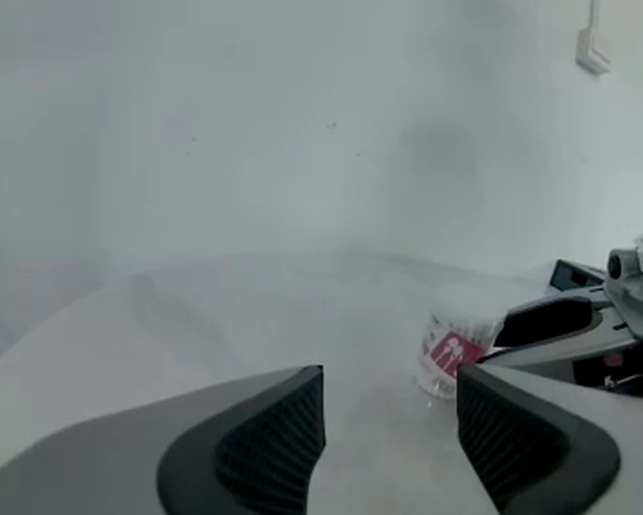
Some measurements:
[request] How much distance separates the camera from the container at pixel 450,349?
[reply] About 17.4 centimetres.
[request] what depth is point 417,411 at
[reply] About 18.0 centimetres.
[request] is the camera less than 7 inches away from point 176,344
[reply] Nope.
